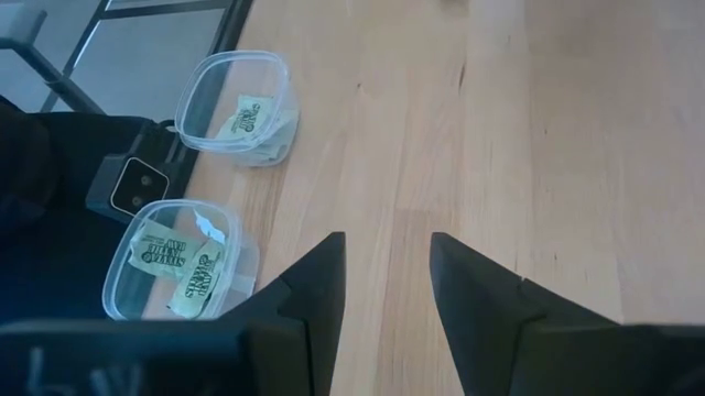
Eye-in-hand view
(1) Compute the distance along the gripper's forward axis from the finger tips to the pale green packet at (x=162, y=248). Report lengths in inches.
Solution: Roughly 4.8 inches.
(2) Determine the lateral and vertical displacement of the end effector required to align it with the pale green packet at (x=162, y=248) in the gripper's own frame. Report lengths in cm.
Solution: Move 14.4 centimetres left and 6.4 centimetres down.
